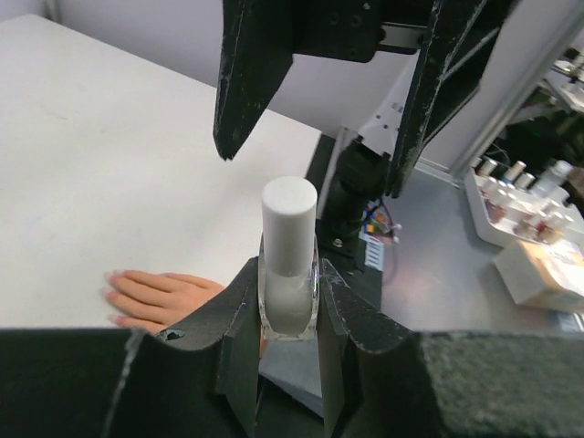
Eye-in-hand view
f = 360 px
Which of the bottle at (557, 173) or the frosted white cap at (288, 196) would a ball rolled straight from the camera at constant speed hit first, if aimed at each in turn? the frosted white cap
To approach the bottle at (557, 173) from the side away from the frosted white cap at (288, 196), do I come in from the left or right, in the camera view? right
Starting at the frosted white cap at (288, 196) in the picture, which direction, left or right, leads horizontally to the bottle at (557, 173)? right
To tow the beige box at (542, 277) further from the centre of the photo, which side of it should the rope be tied to, right or left? right
If the true camera distance of the bottle at (557, 173) were mistakenly recorded as the distance of the frosted white cap at (288, 196), would the recorded value for the frosted white cap at (288, 196) be too high or too low? too high
